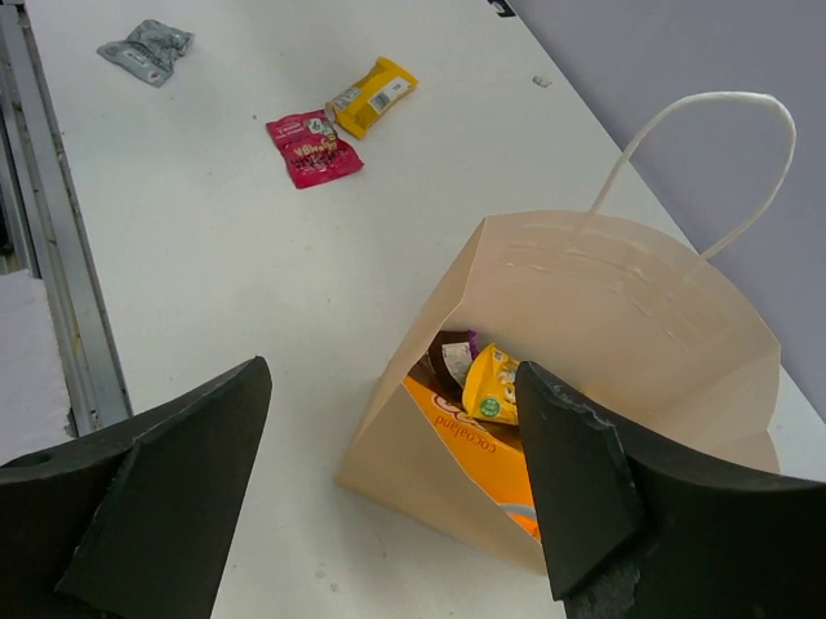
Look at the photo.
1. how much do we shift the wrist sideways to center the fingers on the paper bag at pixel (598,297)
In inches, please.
right by 5.3 in
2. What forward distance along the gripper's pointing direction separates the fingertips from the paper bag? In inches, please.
~6.0 in
